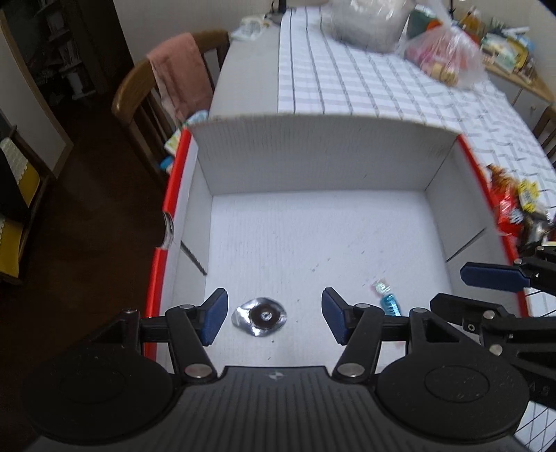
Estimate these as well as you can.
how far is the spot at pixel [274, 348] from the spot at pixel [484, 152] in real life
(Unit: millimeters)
roughly 475mm

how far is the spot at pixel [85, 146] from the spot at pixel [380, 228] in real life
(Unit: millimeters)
roughly 2042mm

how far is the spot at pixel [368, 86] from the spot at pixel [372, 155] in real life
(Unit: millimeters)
roughly 274mm

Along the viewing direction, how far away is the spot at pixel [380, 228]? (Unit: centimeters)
27.5cm.

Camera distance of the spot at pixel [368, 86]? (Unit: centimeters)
41.9cm from the camera.

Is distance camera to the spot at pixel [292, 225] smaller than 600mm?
Yes.

